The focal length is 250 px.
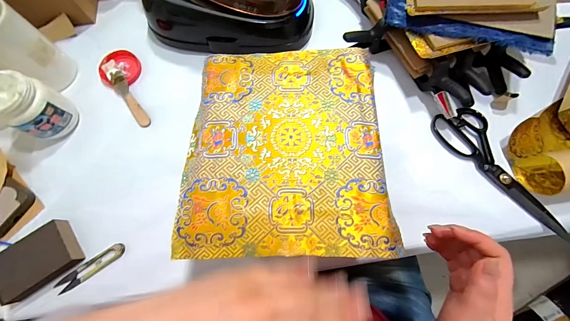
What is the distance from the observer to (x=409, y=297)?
456 mm

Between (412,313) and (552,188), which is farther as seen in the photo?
(412,313)

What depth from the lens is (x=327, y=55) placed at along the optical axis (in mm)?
287

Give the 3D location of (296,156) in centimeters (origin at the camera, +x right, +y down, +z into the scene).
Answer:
(1.2, -0.4, 25.0)

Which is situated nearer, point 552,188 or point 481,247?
point 481,247

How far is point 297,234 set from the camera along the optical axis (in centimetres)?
23.1

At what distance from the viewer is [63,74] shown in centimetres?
43.0

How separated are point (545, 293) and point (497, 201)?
987mm

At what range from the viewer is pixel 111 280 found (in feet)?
1.309

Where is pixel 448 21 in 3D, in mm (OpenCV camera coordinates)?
(255, -216, 384)

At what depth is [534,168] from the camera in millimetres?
389

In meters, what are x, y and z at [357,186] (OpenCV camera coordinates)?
(0.071, 0.026, 0.240)

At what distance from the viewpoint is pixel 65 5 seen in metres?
0.457

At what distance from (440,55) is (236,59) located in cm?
30.9

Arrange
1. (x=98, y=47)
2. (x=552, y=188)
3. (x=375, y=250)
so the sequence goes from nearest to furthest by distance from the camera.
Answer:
(x=375, y=250)
(x=552, y=188)
(x=98, y=47)

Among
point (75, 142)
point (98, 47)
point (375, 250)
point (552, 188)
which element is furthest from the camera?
point (98, 47)

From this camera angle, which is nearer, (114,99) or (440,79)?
(440,79)

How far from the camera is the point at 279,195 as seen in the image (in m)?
0.239

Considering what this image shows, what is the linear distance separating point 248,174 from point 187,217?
0.072m

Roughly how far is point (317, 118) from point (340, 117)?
0.024 meters

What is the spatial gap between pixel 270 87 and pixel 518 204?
40.7 centimetres

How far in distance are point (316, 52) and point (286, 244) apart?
21.8cm

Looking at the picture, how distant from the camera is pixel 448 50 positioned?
37.6 cm
